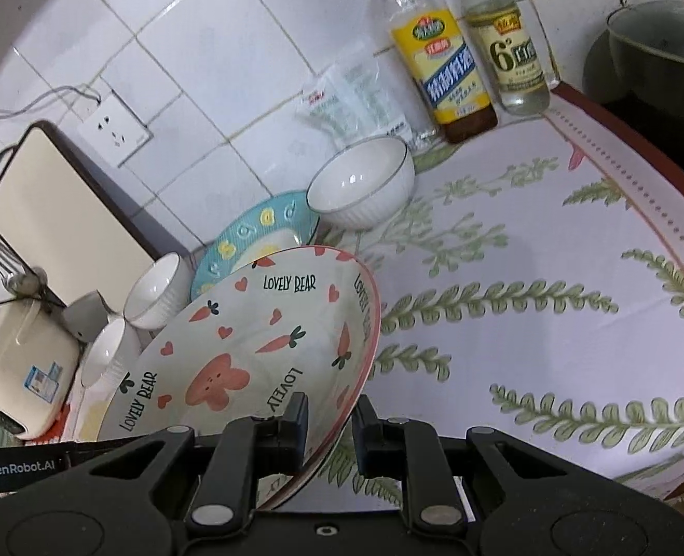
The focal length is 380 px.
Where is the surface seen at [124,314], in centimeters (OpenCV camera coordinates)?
(-30.8, 4.6, 48.5)

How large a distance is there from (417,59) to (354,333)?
1.117ft

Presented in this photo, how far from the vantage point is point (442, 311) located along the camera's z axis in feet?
0.967

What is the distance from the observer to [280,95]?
45.5 cm

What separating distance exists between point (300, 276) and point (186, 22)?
38.5 centimetres

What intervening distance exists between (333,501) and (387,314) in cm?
15.7

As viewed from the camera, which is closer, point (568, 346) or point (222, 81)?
point (568, 346)

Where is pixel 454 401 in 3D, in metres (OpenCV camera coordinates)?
(0.076, 0.081, 0.240)

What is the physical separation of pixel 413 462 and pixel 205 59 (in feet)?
1.636

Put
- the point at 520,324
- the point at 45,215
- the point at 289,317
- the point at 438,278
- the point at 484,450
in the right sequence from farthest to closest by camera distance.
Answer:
the point at 45,215, the point at 438,278, the point at 520,324, the point at 289,317, the point at 484,450

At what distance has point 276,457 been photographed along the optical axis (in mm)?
87

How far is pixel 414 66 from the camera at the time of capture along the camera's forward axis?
380 mm

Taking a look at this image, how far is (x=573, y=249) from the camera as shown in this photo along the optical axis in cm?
26.5

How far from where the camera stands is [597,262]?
0.246m

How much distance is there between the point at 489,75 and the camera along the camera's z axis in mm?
410

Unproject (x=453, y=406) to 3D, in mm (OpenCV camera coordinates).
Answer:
(75, 84, 238)

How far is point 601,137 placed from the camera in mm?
324

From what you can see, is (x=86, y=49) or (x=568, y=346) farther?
(x=86, y=49)

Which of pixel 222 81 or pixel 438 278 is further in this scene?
pixel 222 81

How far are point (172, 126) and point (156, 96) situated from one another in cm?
5.0

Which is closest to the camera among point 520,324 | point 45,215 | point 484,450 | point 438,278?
point 484,450

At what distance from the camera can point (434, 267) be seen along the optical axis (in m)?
0.331

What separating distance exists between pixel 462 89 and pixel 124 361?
0.537 m
